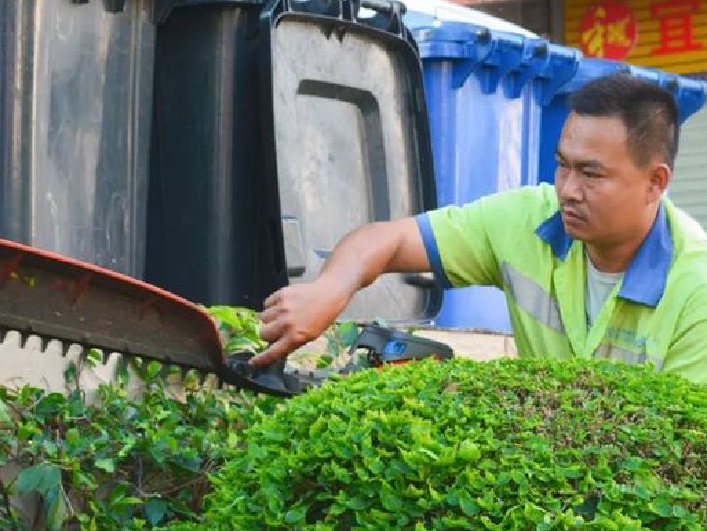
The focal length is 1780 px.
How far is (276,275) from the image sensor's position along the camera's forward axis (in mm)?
5212

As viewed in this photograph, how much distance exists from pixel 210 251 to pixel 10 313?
2.13 meters

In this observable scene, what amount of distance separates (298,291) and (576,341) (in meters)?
0.68

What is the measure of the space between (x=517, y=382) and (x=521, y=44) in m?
4.00

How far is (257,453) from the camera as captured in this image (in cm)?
276

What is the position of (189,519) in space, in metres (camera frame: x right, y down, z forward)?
(-0.36, 0.55, 3.87)

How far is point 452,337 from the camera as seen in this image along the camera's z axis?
17.8ft

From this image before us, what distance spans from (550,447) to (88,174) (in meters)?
2.49

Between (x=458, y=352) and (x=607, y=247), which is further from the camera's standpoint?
(x=458, y=352)

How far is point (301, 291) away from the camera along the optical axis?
342cm

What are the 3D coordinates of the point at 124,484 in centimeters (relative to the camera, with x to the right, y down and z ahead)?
(-49, 47, 380)

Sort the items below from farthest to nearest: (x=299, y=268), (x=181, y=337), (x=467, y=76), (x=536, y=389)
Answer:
(x=467, y=76)
(x=299, y=268)
(x=181, y=337)
(x=536, y=389)

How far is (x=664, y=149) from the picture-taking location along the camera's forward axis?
3770 millimetres

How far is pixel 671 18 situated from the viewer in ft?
55.3

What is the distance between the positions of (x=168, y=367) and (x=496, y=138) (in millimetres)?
2826

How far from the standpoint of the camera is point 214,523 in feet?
9.17

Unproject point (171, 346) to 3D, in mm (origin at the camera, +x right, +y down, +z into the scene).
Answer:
(-348, 156, 3425)

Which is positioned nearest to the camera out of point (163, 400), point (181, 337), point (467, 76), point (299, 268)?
point (181, 337)

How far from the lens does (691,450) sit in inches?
108

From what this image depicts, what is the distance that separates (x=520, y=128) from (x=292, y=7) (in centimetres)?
169

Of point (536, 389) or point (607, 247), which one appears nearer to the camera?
point (536, 389)

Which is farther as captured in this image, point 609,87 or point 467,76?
point 467,76

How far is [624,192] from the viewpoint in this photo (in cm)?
367
